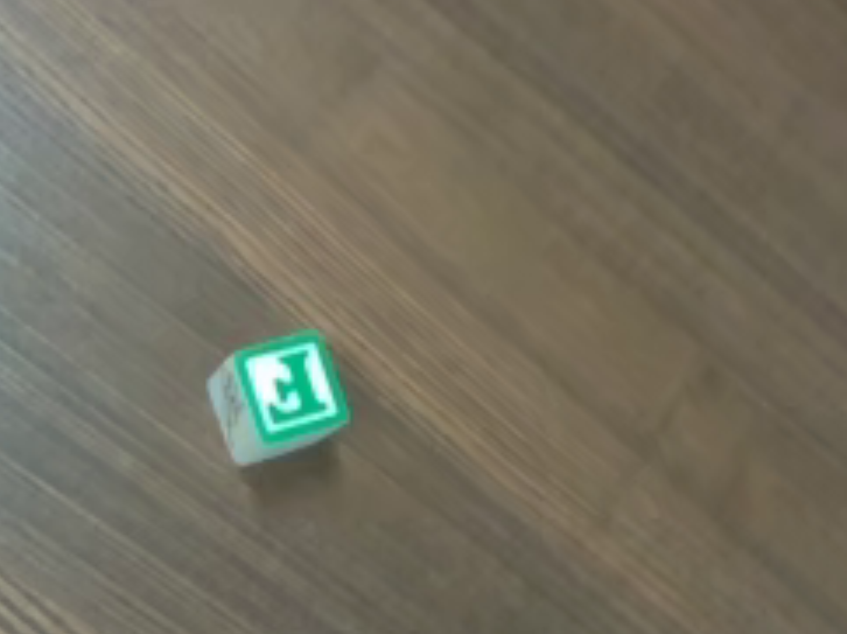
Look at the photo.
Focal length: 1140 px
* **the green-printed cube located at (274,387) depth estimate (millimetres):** 332
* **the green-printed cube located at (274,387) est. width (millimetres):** 38
